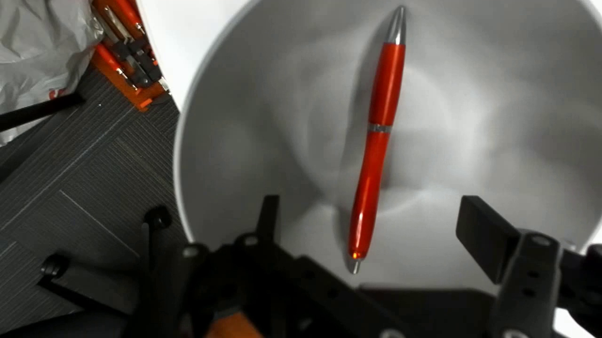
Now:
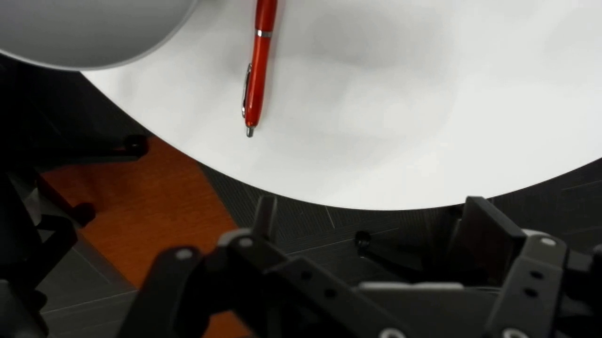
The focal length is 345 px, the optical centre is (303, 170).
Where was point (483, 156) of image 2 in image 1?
out of view
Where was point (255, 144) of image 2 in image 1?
hidden
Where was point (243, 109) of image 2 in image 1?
hidden
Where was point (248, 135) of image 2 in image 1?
hidden
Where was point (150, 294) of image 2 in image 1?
on the gripper
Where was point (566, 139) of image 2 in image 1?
out of view
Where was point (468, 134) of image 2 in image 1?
out of view
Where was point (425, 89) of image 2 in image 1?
out of view
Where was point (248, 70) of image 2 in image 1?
hidden
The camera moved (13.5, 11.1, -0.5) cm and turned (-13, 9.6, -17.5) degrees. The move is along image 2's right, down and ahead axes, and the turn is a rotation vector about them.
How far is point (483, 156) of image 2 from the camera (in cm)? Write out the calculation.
In image 1: out of view, so can't triangulate
Estimated depth ≈ 31.4 cm
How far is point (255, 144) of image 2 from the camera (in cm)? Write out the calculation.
In image 1: hidden, so can't triangulate
Estimated depth ≈ 30.0 cm
